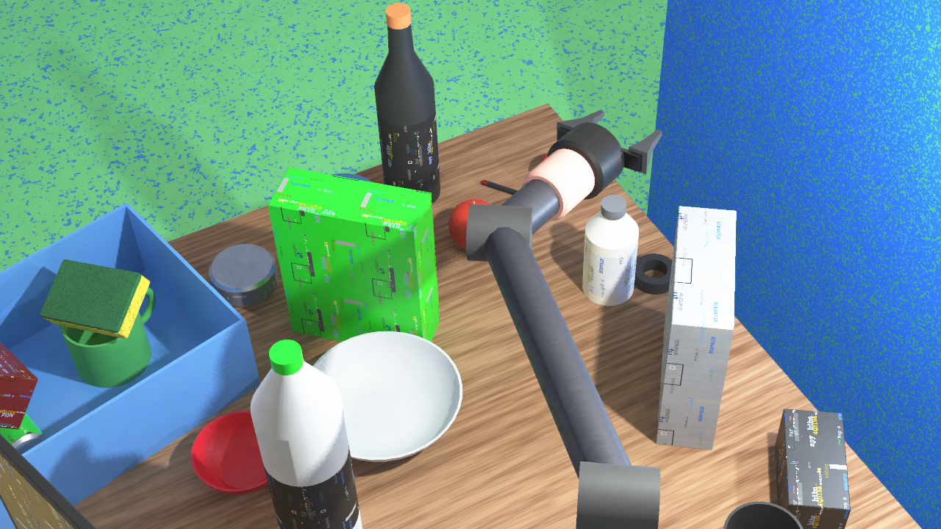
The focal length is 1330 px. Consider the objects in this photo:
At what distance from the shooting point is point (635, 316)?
65.16 inches

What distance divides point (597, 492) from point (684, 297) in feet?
1.594

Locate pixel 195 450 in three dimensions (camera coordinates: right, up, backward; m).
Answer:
(-0.309, -0.209, -1.492)

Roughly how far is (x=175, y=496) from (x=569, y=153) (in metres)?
0.601

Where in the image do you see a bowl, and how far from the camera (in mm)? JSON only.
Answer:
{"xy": [229, 455], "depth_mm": 1524}

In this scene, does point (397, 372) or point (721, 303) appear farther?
point (397, 372)

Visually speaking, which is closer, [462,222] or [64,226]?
[462,222]

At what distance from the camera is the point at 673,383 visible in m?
1.437

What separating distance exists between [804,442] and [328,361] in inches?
21.70

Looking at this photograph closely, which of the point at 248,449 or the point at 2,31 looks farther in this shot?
the point at 2,31

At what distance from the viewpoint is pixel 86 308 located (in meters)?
1.533

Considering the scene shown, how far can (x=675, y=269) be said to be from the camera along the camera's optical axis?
141.8cm

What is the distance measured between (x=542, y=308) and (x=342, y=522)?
40.7 cm

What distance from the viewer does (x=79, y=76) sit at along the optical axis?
3.077 metres

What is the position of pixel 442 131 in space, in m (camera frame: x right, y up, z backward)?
(-0.060, 0.293, -2.910)

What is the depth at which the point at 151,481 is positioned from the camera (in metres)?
1.507

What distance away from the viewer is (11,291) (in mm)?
1595

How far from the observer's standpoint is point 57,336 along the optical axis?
1655 mm
